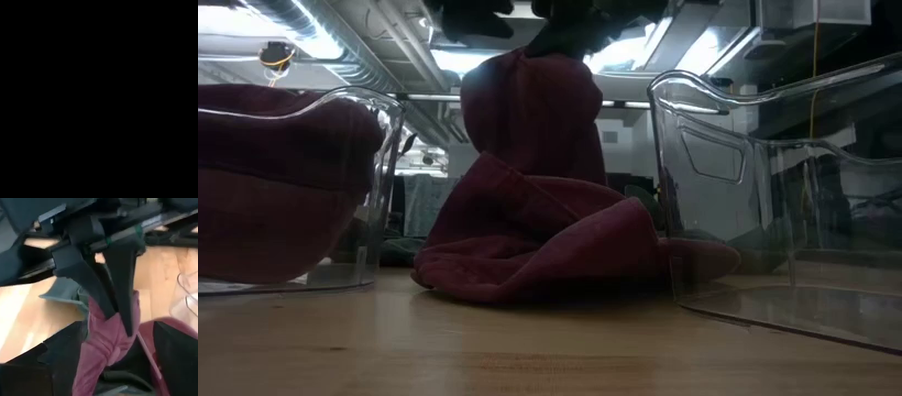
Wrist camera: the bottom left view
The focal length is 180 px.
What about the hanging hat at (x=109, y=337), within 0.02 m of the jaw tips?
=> No
